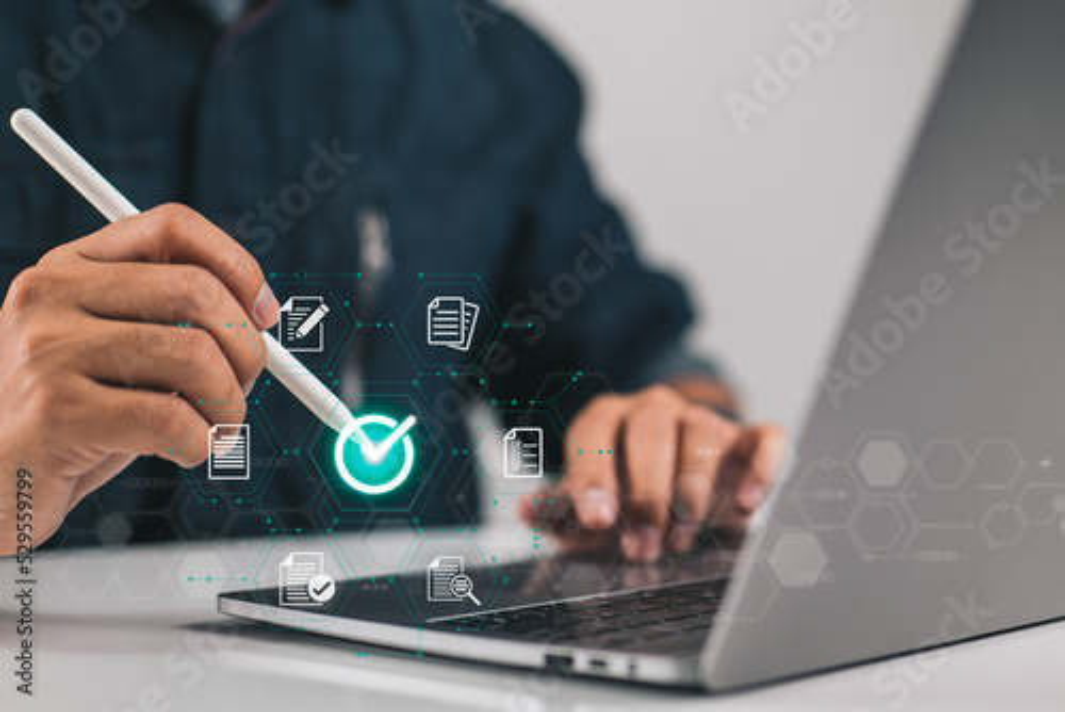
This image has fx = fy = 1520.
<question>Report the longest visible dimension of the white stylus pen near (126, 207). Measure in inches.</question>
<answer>About 6.6 in.</answer>
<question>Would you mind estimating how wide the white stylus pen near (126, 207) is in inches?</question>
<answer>About 0.4 in.</answer>
